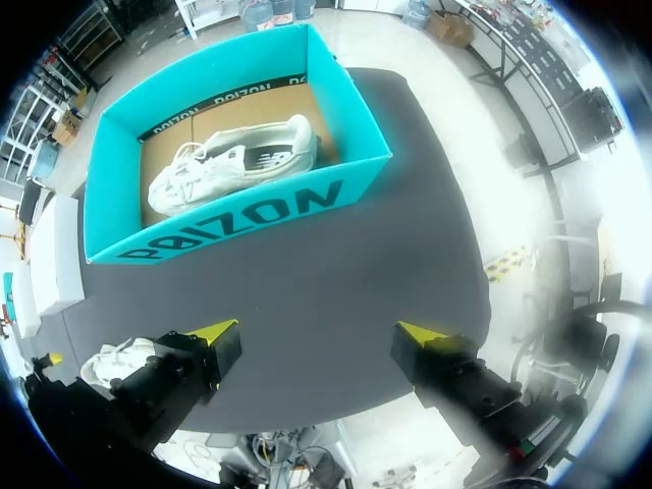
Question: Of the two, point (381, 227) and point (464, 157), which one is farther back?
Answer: point (464, 157)

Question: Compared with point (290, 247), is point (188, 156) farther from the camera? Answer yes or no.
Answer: no

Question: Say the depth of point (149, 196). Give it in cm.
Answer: ~26.8 cm

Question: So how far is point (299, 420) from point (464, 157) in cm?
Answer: ~170.4 cm

